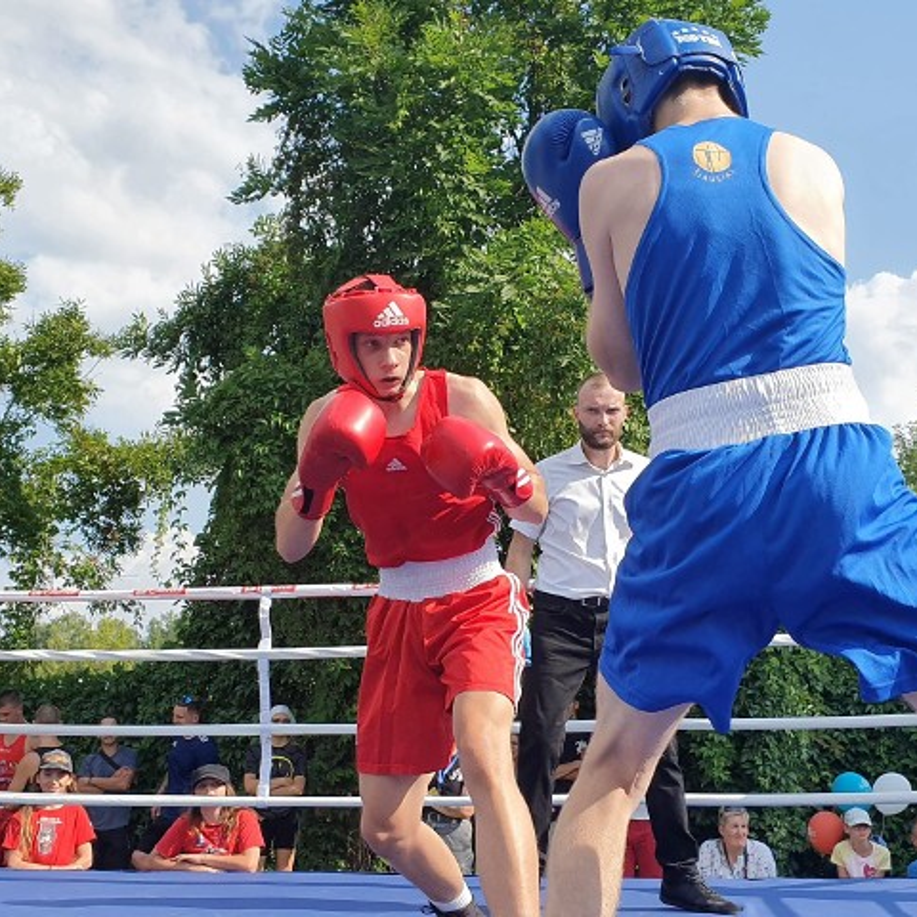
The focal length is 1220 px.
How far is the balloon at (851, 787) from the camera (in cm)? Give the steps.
Edges: (831, 789), (871, 789)
Physical size ≈ 22.3 cm
Size in the image = 871 - 831 = 40 px
Depth = focal length · physical size / size in the image = 1220 · 22.3 / 40 = 680.1 cm
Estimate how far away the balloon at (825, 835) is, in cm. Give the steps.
Edges: (825, 810), (825, 855)
Physical size ≈ 23.7 cm
Size in the image = 855 - 810 = 45 px
Depth = focal length · physical size / size in the image = 1220 · 23.7 / 45 = 642.5 cm
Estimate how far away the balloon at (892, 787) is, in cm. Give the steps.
Edges: (892, 771), (892, 815)
Physical size ≈ 23.3 cm
Size in the image = 815 - 771 = 44 px
Depth = focal length · physical size / size in the image = 1220 · 23.3 / 44 = 646.0 cm
